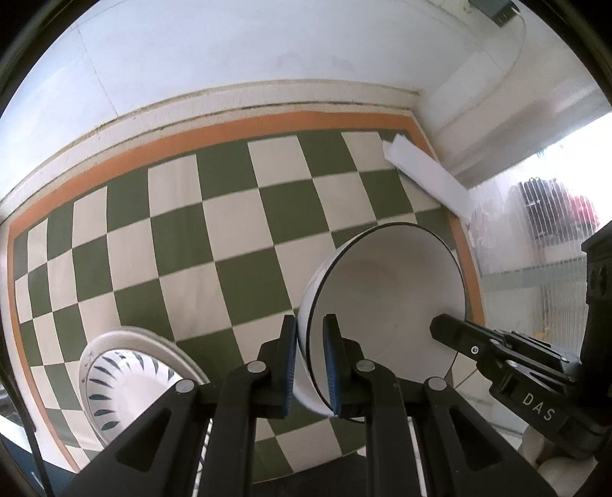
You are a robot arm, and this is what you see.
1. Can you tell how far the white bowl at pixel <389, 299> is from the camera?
14.6 centimeters
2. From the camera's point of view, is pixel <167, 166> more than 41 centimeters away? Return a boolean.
false
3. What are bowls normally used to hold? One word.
Food
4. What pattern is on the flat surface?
It has a green and cream checkered pattern.
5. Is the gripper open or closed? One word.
Open
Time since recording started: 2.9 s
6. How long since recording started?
2.9 seconds
